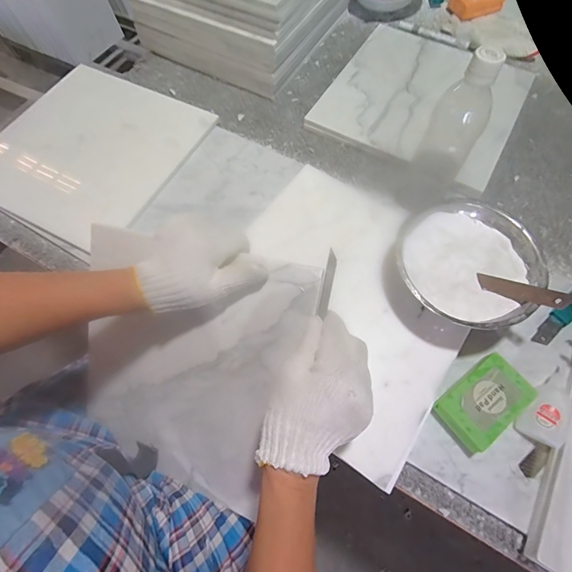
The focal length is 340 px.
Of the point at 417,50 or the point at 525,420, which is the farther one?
the point at 417,50

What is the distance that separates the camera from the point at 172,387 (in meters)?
0.414

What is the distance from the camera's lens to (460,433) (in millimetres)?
353

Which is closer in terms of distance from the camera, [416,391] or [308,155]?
[416,391]

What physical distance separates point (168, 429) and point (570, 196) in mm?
668

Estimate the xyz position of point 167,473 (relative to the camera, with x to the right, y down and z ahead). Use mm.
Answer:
(-152, 240, 433)

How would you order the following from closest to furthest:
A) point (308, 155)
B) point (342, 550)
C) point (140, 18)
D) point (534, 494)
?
point (534, 494), point (308, 155), point (140, 18), point (342, 550)

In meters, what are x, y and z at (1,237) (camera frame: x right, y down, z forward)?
(-0.421, -0.071, 0.500)

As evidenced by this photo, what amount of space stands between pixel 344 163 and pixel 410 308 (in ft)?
0.889

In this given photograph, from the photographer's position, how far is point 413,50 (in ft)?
2.055

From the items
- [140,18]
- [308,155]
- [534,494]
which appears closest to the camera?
[534,494]

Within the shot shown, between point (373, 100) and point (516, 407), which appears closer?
point (516, 407)

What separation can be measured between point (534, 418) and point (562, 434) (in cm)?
2.9

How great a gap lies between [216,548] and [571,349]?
47.7 cm

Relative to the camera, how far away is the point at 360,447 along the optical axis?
35.6 cm

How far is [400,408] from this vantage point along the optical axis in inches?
14.59

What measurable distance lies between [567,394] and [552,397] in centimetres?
1.9

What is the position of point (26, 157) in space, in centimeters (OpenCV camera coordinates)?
(-40.1, -19.8, 52.1)

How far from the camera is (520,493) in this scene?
35.0 centimetres

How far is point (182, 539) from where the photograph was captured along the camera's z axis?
0.370 m

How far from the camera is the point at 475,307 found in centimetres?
38.3

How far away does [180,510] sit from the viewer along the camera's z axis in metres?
0.392

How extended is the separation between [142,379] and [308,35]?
63.6cm
